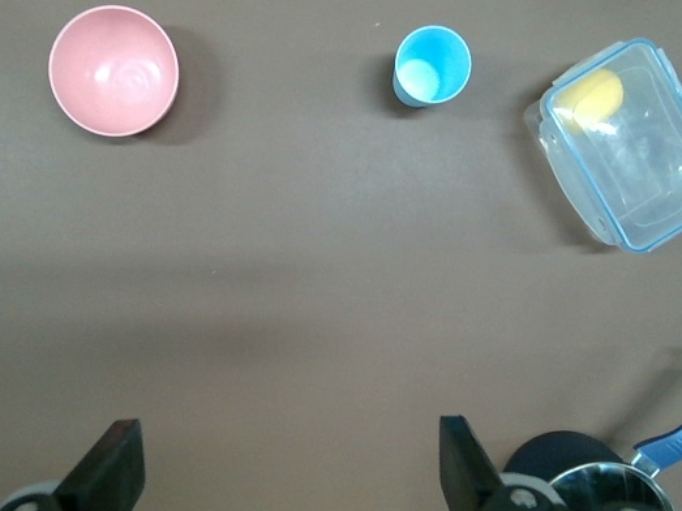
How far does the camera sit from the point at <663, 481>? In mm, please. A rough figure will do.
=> 648 millimetres from the camera.
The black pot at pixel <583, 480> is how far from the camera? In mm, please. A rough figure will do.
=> The black pot at pixel <583, 480> sits about 573 millimetres away.
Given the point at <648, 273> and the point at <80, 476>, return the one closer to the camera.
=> The point at <80, 476>, I think.
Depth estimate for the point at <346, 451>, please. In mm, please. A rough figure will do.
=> Somewhere near 621 millimetres.
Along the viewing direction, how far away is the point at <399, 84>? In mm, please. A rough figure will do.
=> 534 millimetres from the camera.
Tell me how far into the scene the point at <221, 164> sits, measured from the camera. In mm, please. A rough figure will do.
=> It's about 577 millimetres away.
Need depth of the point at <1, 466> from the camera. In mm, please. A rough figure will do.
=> Maybe 597 millimetres.
